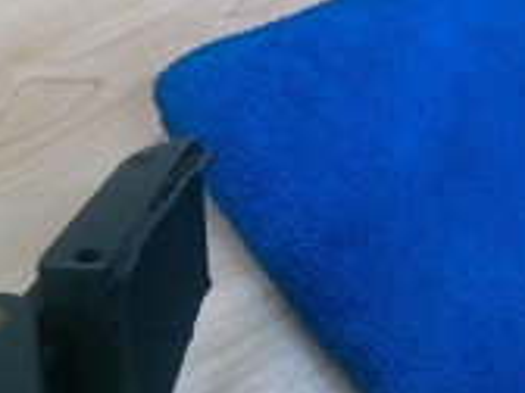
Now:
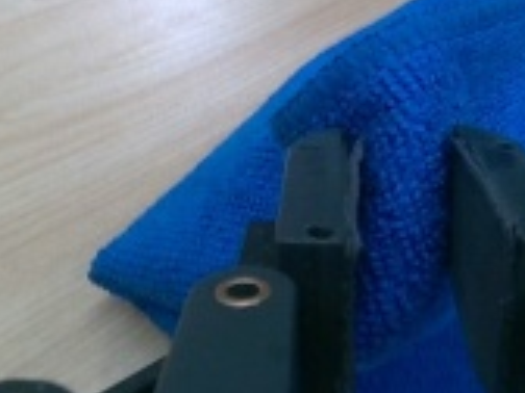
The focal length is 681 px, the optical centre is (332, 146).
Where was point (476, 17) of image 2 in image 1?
moved
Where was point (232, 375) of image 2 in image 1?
on the gripper
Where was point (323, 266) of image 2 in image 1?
on the gripper
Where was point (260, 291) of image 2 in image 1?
on the gripper
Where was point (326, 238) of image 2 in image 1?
on the gripper
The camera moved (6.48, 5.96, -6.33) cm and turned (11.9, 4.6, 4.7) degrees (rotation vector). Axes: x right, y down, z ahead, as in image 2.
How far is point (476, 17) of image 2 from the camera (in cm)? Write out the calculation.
In image 1: it moved, so can't triangulate
Estimated depth ~ 11.6 cm
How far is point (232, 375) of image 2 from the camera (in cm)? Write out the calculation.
In image 1: it moves with the camera, so can't triangulate
Estimated depth ~ 5.7 cm
